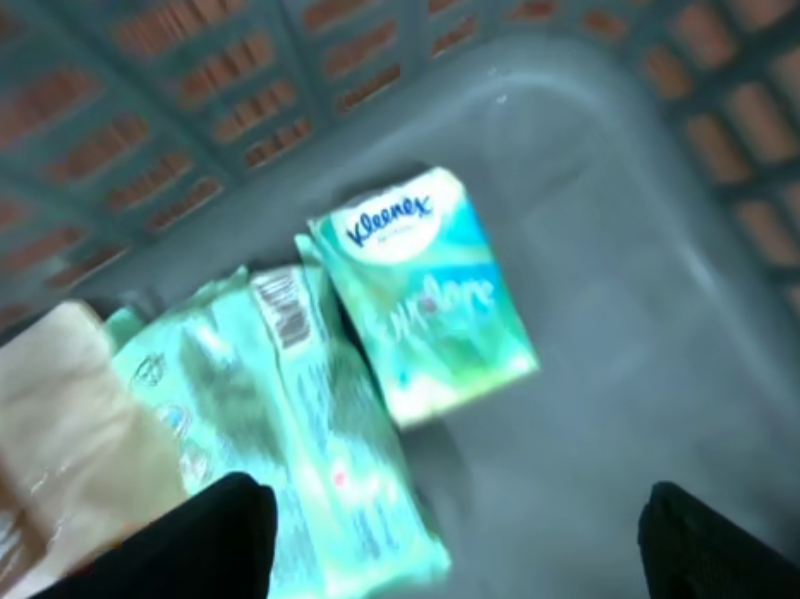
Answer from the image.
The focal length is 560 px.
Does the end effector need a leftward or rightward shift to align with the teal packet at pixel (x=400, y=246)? I'm going with left.
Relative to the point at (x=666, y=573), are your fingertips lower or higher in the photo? In the photo, the fingertips appear higher than the point at (x=666, y=573).
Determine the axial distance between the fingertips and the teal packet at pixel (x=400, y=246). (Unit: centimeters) About 9.7 centimeters, forward only.
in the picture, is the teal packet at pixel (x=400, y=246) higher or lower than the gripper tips In the picture, the teal packet at pixel (x=400, y=246) appears higher than the gripper tips.
